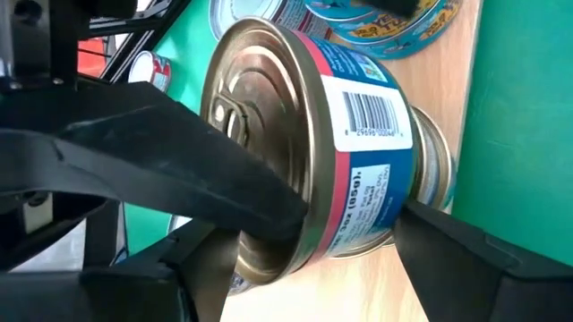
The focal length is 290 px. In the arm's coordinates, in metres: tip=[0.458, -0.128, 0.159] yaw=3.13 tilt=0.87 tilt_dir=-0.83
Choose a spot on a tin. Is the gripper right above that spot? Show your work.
Tin: at (358, 134)
Where the gripper would land: (314, 211)
Gap right in the image: about 0.029 m
Gap up in the image: about 0.019 m
Image right, in the arm's axes = (cos(yaw), sin(yaw)) = (cos(3.13), sin(3.13)) = (-1.000, 0.012)
Image up, in the arm's axes = (-sin(yaw), cos(yaw)) = (-0.012, -1.000)
Move = gap right * image right + gap up * image up = 0.029 * (-1.000, 0.012) + 0.019 * (-0.012, -1.000) = (-0.029, -0.019) m
Target = tip + move = (0.458, -0.128) + (-0.029, -0.019) = (0.429, -0.147) m
Distance to move = sqrt((-0.029)^2 + (-0.019)^2) = 0.035 m
Lined up (within 0.02 m)? 0.035 >= 0.02, so no
